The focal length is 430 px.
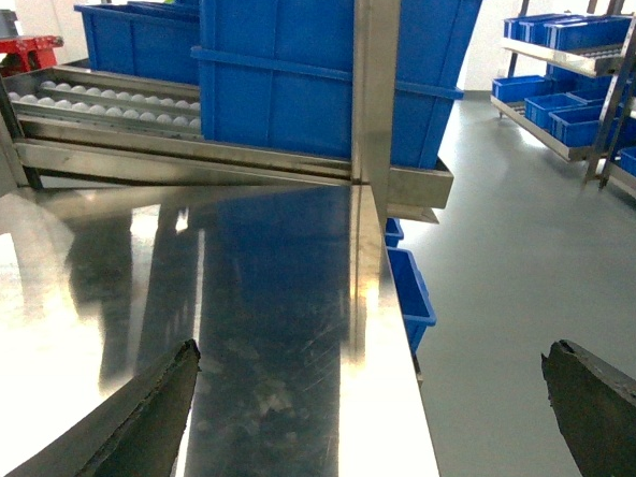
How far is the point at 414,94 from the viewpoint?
0.766 metres

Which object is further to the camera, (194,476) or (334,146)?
(334,146)

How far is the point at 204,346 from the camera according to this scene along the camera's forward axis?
1.315ft

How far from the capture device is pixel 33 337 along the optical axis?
412mm

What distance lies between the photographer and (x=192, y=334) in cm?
41.6

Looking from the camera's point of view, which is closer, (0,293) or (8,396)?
(8,396)

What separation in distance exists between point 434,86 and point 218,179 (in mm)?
416

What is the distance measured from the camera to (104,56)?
118.1 cm

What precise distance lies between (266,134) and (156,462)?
78.0 centimetres

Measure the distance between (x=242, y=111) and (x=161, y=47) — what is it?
544mm

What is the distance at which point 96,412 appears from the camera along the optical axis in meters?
0.075

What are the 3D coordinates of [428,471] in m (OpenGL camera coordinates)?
(0.076, -0.162, -0.287)

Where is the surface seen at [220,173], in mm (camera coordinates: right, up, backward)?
(-172, 114, -766)

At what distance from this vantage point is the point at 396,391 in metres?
0.350

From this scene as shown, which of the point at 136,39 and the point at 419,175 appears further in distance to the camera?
the point at 136,39

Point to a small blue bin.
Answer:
(408, 293)

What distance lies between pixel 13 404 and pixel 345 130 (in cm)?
64.2

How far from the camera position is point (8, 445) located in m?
0.310
